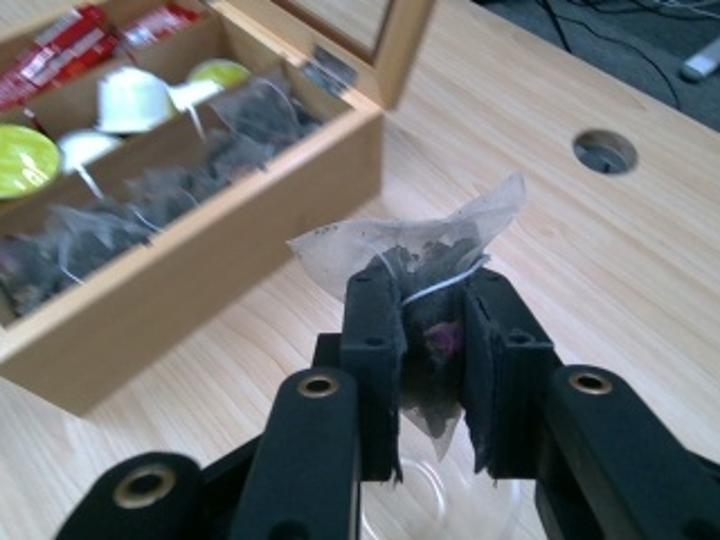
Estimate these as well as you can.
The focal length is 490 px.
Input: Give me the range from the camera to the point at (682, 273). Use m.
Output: Roughly 0.308 m from the viewpoint.
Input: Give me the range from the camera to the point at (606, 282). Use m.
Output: Roughly 0.306 m from the viewpoint.
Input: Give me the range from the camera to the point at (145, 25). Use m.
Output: Roughly 0.361 m from the viewpoint.
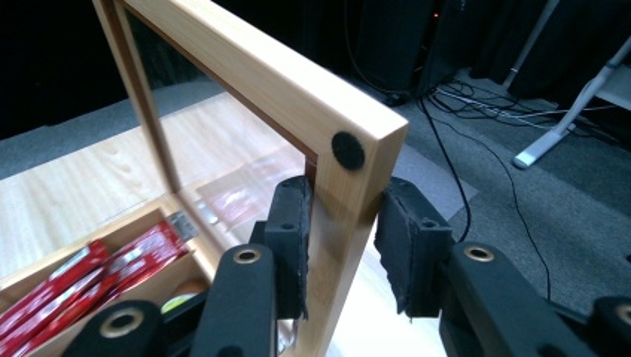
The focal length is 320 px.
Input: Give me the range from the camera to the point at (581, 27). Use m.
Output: Roughly 1.475 m from the viewpoint.
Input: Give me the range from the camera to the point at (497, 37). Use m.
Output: Roughly 1.731 m from the viewpoint.
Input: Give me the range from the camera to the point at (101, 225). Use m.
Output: Roughly 0.395 m from the viewpoint.
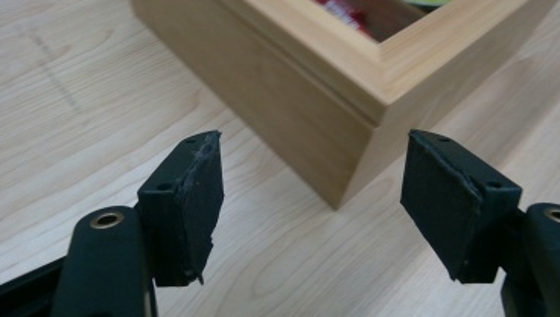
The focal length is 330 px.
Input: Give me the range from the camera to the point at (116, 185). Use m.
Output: Roughly 0.186 m from the viewpoint.
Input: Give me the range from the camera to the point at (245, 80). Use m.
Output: Roughly 0.182 m from the viewpoint.
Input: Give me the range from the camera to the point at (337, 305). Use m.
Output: Roughly 0.157 m from the viewpoint.
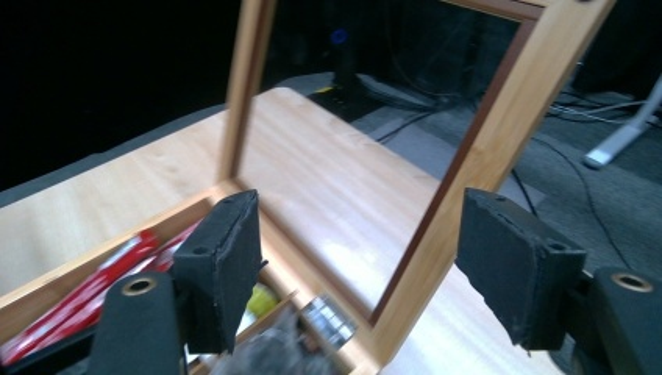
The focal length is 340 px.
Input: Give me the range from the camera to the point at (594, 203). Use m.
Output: Roughly 1.217 m from the viewpoint.
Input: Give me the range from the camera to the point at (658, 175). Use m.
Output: Roughly 1.301 m from the viewpoint.
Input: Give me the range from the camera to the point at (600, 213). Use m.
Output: Roughly 1.187 m from the viewpoint.
